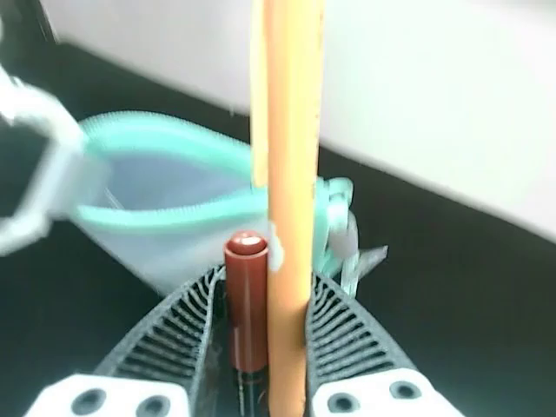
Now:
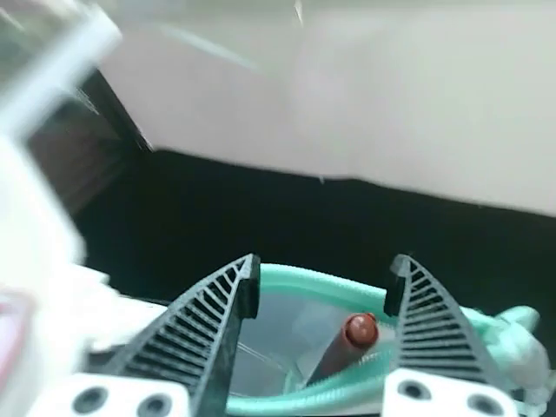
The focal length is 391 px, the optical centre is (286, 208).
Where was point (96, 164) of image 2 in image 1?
out of view
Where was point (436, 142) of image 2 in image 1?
[337, 98]
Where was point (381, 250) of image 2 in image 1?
hidden
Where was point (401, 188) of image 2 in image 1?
hidden
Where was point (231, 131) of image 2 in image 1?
[148, 39]
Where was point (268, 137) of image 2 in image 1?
[186, 55]
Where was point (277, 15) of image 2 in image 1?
out of view
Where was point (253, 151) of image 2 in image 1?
[168, 67]
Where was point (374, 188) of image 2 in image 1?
hidden
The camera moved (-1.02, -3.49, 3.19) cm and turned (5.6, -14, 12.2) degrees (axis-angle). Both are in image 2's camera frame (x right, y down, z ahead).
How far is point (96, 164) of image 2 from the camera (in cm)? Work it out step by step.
In image 1: out of view, so can't triangulate
Estimated depth ≈ 64.6 cm
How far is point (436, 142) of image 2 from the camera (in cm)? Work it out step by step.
In image 1: (337, 98)
Lens distortion: small
With the camera's turn undone = (337, 98) rotated by (-5.6, 14, -12.2) degrees = (414, 114)
Disparity in y = 114 - 142 = -28 px
Pixels from centre = 114 - 208 = -94 px
Depth = (focal length * move down - pixels from centre * move ahead) / disparity = (391 * (-3.49) - (-94) * 3.19) / (-28) = (-1364.59 - (-299.86)) / (-28) = -1064.73 / (-28) = 38.0 cm
